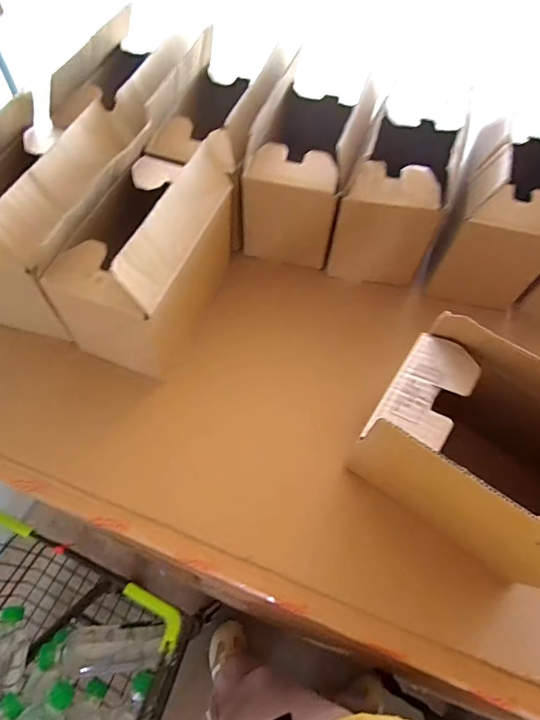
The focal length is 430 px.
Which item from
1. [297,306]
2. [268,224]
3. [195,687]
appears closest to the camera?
[268,224]

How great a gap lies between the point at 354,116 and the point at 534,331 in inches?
16.36

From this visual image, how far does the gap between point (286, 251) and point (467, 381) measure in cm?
38.9

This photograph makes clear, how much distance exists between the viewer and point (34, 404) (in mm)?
602

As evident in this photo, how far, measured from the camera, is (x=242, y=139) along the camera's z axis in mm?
541

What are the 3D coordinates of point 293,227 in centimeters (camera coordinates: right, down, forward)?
(3.5, -20.3, 65.9)

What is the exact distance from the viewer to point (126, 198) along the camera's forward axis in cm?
51.8

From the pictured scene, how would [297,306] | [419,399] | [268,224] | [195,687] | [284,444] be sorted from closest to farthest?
[419,399] < [268,224] < [297,306] < [284,444] < [195,687]

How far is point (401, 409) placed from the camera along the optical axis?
0.397m

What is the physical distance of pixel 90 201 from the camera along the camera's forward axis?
463mm

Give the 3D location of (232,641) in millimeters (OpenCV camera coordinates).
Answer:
(-91, 687, 1050)

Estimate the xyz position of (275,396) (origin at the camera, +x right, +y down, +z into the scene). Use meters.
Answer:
(0.010, 0.069, 0.804)

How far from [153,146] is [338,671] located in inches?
48.30

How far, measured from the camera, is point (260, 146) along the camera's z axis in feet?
1.891

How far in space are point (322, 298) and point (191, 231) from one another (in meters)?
0.282

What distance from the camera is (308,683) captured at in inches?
41.86

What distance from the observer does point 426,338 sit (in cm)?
42.0

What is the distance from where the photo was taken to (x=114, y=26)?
2.019 ft

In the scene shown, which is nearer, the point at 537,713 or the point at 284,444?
the point at 537,713

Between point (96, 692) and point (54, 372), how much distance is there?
0.510 m

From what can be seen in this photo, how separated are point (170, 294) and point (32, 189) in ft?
0.592

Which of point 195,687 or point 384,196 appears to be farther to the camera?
point 195,687
